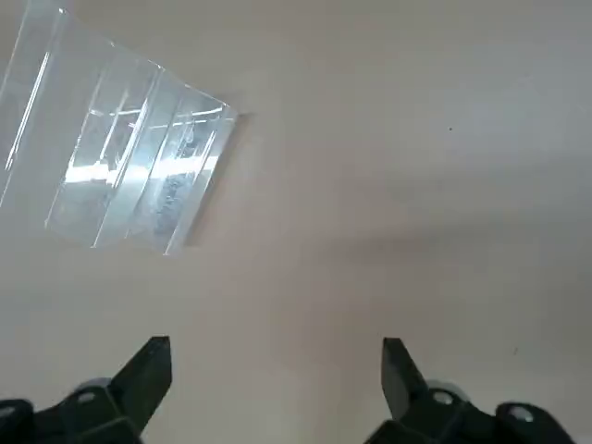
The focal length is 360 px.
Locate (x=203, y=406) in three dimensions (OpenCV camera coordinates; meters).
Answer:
(-0.167, 0.320, 0.636)

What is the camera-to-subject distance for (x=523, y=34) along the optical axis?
544 millimetres

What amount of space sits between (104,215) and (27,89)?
0.22 meters

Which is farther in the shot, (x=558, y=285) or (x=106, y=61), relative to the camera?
(x=558, y=285)

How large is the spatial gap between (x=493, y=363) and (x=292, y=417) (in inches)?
14.34

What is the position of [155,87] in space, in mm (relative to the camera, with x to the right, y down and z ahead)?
(-217, -214, 547)

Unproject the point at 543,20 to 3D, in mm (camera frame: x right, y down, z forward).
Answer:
(373, -314, 541)

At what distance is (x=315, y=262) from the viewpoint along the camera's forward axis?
23.51 inches

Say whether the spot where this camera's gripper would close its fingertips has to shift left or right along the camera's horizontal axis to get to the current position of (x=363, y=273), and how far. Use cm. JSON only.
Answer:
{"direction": "right", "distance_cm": 11.9}

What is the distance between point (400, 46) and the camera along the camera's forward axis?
549mm

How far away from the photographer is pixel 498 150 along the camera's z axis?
1.866 feet

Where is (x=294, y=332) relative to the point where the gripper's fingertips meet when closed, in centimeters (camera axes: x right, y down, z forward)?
(0.3, 13.0, 45.9)

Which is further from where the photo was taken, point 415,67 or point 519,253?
point 519,253

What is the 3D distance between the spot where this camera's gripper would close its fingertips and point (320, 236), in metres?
0.44

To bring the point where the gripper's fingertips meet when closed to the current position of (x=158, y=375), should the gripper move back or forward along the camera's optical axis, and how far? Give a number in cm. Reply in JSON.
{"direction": "back", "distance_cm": 2.3}

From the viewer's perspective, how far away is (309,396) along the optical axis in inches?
24.82

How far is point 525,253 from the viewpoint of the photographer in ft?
1.94

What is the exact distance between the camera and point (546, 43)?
546 millimetres

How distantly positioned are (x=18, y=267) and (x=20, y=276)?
15mm

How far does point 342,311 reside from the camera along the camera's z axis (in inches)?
23.95

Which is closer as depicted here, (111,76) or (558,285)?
(111,76)

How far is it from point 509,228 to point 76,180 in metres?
0.70

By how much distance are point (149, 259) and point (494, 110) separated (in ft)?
2.00

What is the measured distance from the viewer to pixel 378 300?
605mm

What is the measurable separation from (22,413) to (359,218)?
1.734 feet
